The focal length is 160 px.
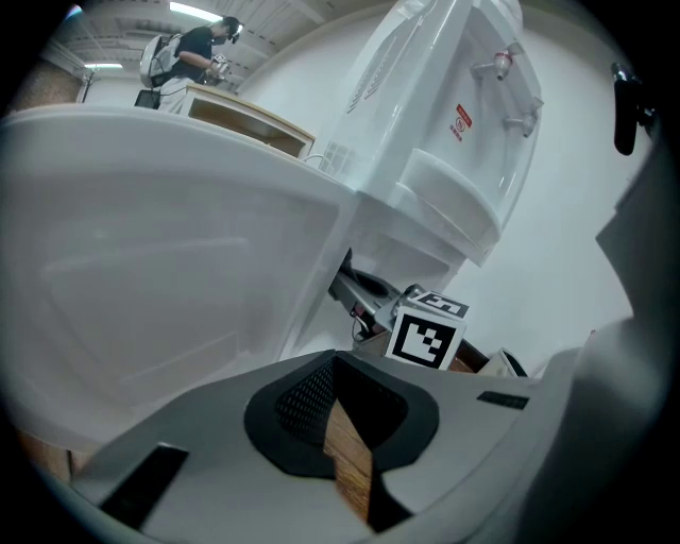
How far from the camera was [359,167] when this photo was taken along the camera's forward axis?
14.2 cm

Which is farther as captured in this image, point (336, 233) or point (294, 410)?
point (336, 233)

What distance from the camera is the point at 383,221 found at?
19.2cm

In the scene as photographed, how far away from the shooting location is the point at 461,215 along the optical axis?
6.12 inches

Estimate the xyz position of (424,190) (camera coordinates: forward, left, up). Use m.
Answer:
(0.138, -0.086, 0.079)

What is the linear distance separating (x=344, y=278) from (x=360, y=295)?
37 mm

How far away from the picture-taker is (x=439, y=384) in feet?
0.187

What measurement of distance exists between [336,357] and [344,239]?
0.407 feet

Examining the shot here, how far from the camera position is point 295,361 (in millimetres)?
88

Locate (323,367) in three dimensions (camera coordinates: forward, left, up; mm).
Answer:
(84, 8, -57)

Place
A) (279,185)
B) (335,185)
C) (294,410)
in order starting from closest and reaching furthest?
(294,410)
(279,185)
(335,185)

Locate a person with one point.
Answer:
(197, 48)

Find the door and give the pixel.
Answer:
(181,245)

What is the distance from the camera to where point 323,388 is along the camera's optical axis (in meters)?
0.083

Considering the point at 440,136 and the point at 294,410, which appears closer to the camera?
the point at 294,410

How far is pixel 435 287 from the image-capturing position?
0.331m

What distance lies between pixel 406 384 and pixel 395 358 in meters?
0.095

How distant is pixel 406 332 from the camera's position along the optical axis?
13.9cm

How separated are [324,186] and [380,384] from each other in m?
0.125
